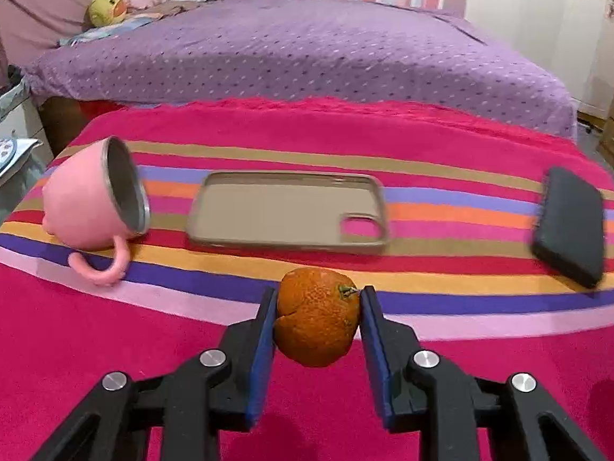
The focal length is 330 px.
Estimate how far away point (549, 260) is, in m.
0.218
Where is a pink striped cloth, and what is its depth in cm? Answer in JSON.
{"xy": [318, 437], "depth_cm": 13.6}
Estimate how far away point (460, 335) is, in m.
0.180
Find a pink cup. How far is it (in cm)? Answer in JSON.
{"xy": [97, 205], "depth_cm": 17.8}
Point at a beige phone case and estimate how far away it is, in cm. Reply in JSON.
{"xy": [289, 211], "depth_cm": 25.1}
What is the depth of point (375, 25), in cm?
106.6
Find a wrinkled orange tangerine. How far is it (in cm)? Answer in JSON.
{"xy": [316, 322], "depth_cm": 9.8}
